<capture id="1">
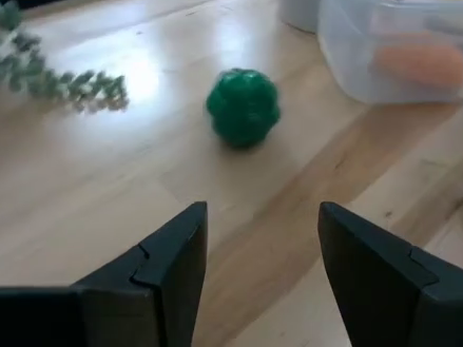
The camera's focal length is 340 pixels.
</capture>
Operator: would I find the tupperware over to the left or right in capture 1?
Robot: right
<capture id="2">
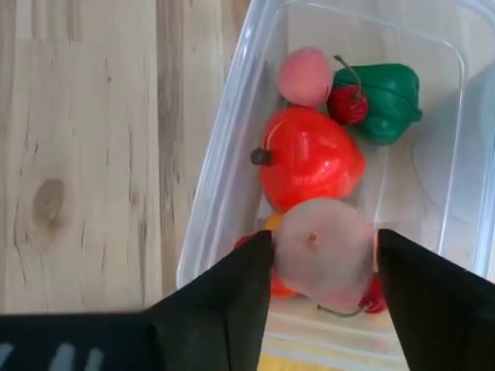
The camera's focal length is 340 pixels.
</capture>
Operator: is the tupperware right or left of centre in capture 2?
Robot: right
